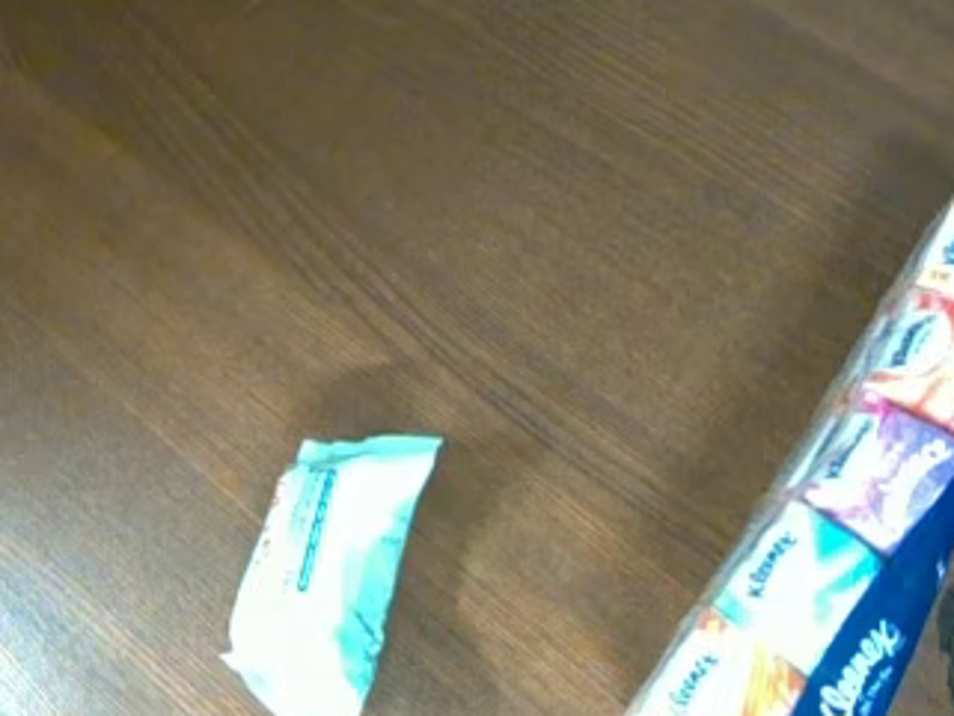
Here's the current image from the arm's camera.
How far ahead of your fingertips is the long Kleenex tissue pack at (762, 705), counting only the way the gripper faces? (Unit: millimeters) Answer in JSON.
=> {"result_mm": 169}
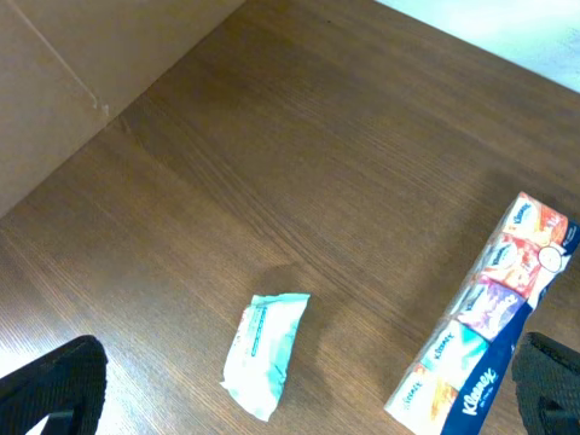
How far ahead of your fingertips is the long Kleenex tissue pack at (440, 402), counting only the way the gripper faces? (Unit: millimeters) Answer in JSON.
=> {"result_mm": 169}
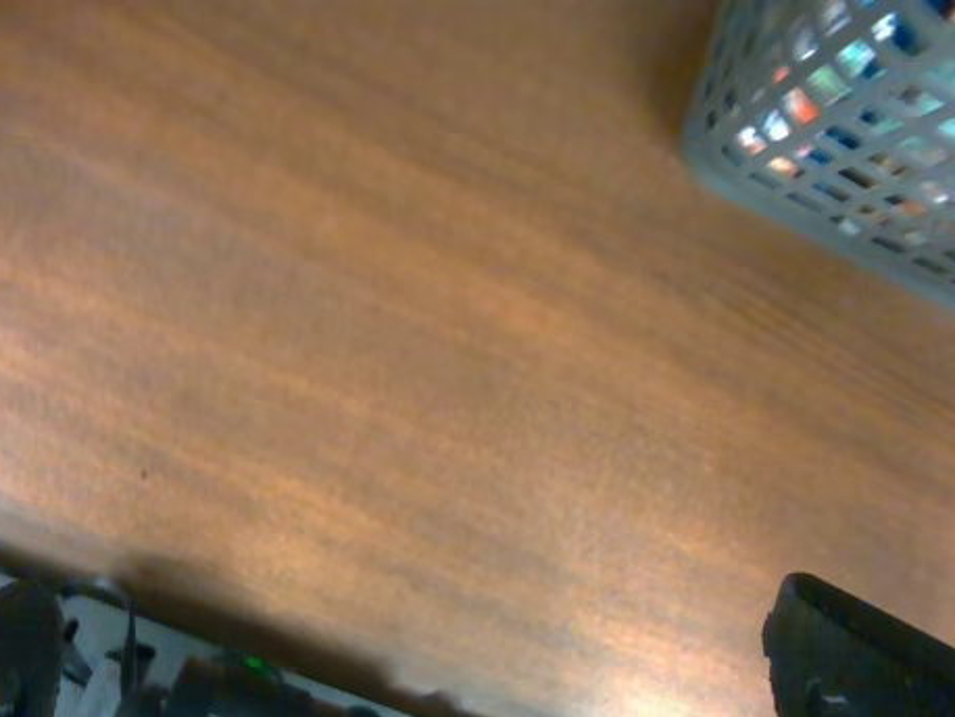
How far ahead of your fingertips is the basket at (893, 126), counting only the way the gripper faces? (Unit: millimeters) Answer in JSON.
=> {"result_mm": 318}
